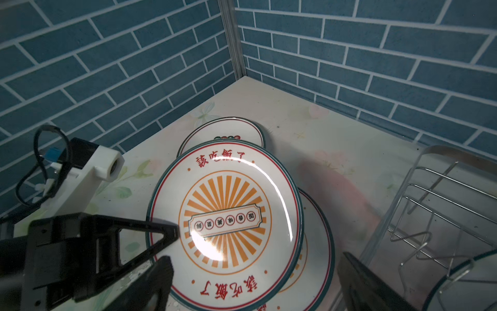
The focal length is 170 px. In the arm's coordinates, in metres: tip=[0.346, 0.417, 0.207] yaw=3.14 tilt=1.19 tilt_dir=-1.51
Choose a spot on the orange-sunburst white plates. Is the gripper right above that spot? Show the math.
Orange-sunburst white plates: pixel (226, 223)
Spot straight below the gripper: (267, 292)
Offset right in the image: about -0.043 m
Offset up in the image: about 0.061 m
Image right, in the arm's axes = (cos(yaw), sin(yaw)) = (cos(3.14), sin(3.14)) = (-1.000, 0.002)
Image up, in the arm's axes = (-sin(yaw), cos(yaw)) = (-0.002, -1.000)
Move = offset right * image right + offset up * image up = -0.043 * (-1.000, 0.002) + 0.061 * (-0.002, -1.000) = (0.043, -0.061) m
Goal = tip + move = (0.346, 0.417) + (0.043, -0.061) = (0.389, 0.356) m
Distance to move = sqrt(0.043^2 + (-0.061)^2) = 0.075 m
Lined up (within 0.02 m)? 0.075 >= 0.02, so no
